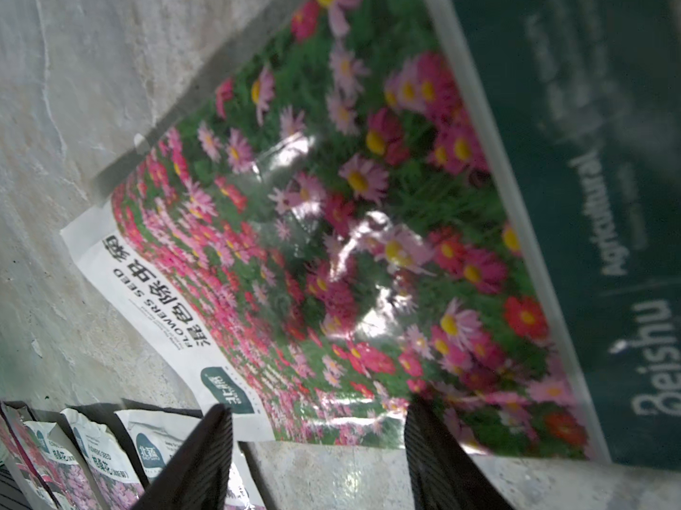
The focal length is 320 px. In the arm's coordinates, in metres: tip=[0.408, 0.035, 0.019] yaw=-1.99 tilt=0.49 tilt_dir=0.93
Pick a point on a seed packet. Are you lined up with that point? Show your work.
Seed packet: at (121, 488)
Going straight down, the gripper lands at: (334, 383)
Offset right in the image ≈ -0.167 m
Offset up in the image ≈ -0.168 m
Image right, in the arm's axes = (cos(yaw), sin(yaw)) = (cos(-1.99), sin(-1.99)) = (-0.407, -0.913)
Image up, in the arm's axes = (-sin(yaw), cos(yaw)) = (0.913, -0.407)
Move = offset right × image right + offset up × image up = -0.167 × (-0.407, -0.913) + (-0.168) × (0.913, -0.407) = (-0.085, 0.221) m
Goal = tip + move = (0.408, 0.035) + (-0.085, 0.221) = (0.323, 0.256) m
Length of the move = √((-0.085)² + 0.221²) = 0.237 m
Lined up (within 0.02 m)? 0.237 ≥ 0.02, so no
